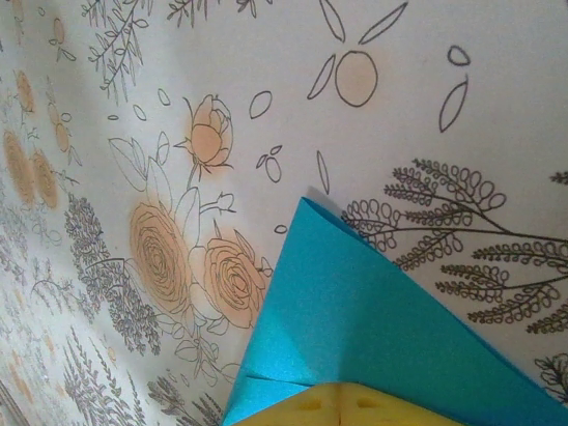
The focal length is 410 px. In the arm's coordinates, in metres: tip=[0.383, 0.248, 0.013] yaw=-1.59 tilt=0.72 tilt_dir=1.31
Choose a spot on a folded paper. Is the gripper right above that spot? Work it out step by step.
Folded paper: at (363, 311)
Spot straight below the gripper: (343, 399)
Gap right in the picture ≈ 0.008 m
Gap up in the picture ≈ 0.025 m
Picture right, in the arm's axes = (cos(yaw), sin(yaw)) = (cos(-1.59), sin(-1.59)) = (-0.019, -1.000)
Picture up, in the arm's axes = (-sin(yaw), cos(yaw)) = (1.000, -0.019)
Move = gap right × picture right + gap up × picture up = 0.008 × (-0.019, -1.000) + 0.025 × (1.000, -0.019) = (0.025, -0.008) m
Target = tip + move = (0.383, 0.248) + (0.025, -0.008) = (0.408, 0.240) m
Length of the move = √(0.025² + (-0.008)²) = 0.026 m
Lined up (within 0.02 m)? 0.026 ≥ 0.02, so no
